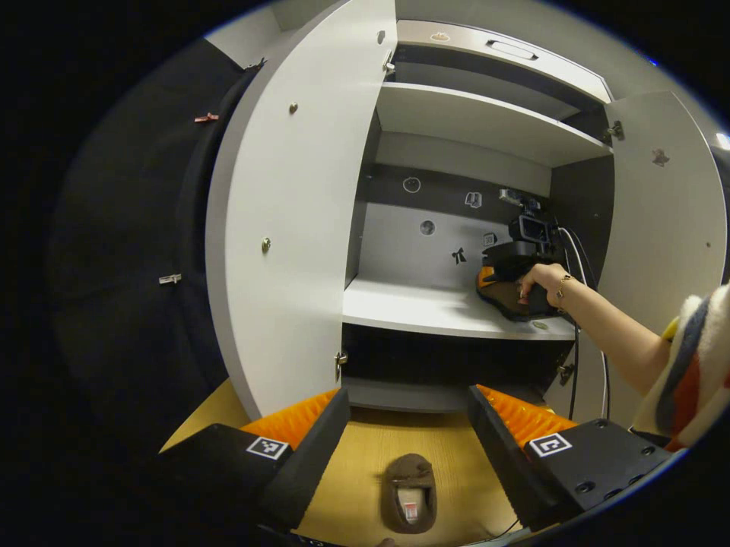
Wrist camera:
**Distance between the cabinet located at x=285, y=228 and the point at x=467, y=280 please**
roughly 54.7 centimetres

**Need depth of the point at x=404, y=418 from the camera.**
roughly 46.9 centimetres

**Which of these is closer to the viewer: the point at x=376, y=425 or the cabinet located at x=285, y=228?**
the cabinet located at x=285, y=228

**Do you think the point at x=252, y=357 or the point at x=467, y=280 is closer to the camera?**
the point at x=252, y=357

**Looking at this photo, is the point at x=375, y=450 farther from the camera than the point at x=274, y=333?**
yep

